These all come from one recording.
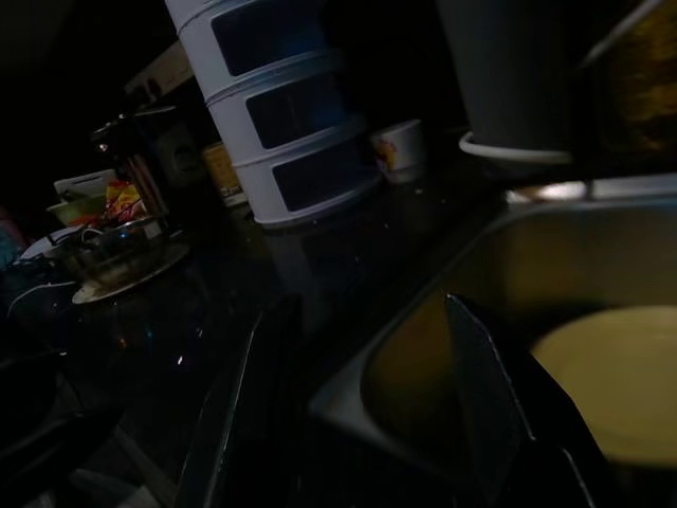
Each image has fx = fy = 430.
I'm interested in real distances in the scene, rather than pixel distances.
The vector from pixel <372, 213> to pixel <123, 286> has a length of 38 centimeters.
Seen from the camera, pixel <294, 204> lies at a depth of 63 centimeters.
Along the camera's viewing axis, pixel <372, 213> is 58 centimeters out.
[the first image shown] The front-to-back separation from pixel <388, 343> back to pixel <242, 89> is 23 centimeters.
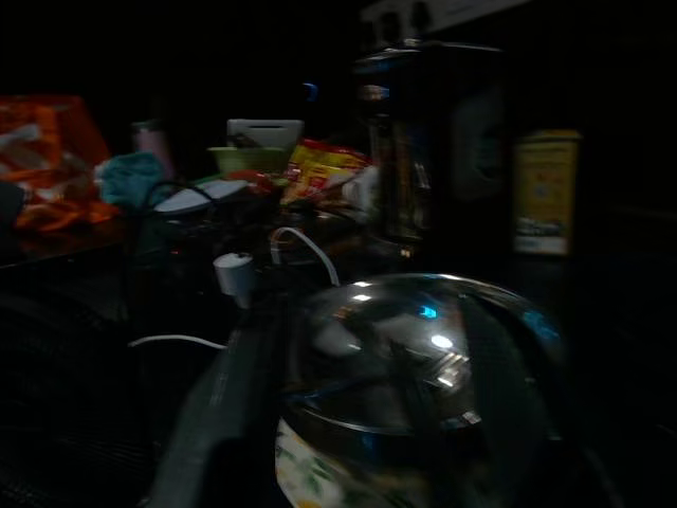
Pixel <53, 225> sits 95 centimeters from the camera.
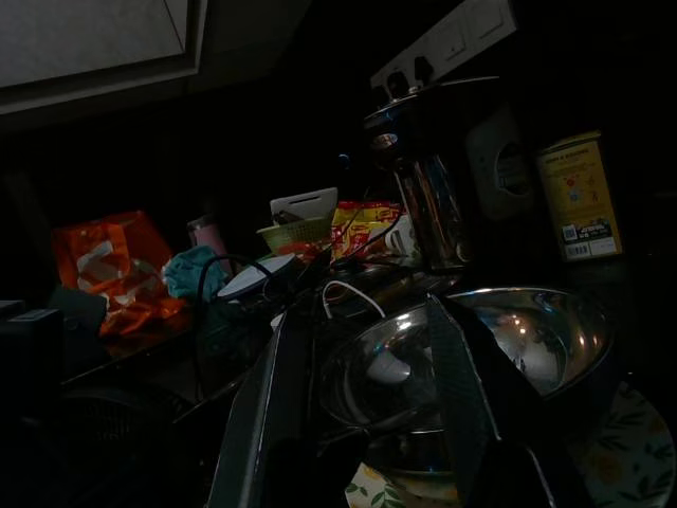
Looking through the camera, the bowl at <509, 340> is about 27 centimeters away.
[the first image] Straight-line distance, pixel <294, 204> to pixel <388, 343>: 34 centimeters.
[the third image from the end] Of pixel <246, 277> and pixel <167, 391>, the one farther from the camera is pixel <246, 277>.
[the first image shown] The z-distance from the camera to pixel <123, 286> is 63 centimeters.
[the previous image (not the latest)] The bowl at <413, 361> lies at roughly 26 centimeters from the camera.
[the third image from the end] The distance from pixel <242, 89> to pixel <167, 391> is 41 centimeters.
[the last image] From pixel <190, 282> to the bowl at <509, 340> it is 93 centimeters.
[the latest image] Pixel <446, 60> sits 72 centimeters from the camera.
